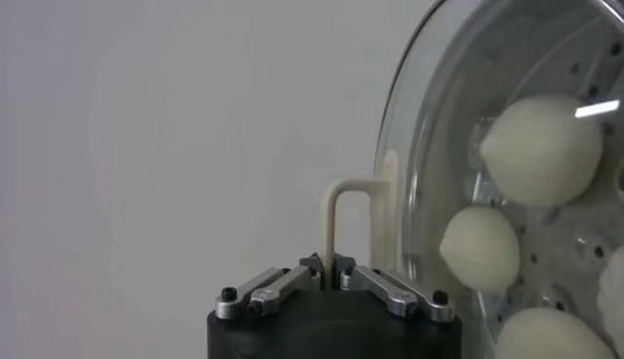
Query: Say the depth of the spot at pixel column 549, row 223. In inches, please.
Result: Approx. 9.0 inches.
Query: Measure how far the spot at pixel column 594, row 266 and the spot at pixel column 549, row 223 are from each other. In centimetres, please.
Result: Approx. 4.1 centimetres.
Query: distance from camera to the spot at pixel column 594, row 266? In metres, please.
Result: Approx. 0.194 metres.
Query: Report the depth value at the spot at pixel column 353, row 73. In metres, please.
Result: Approx. 0.483 metres.
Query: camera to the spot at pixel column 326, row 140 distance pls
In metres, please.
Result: Approx. 0.488 metres.
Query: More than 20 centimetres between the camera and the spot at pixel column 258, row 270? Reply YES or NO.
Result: YES.
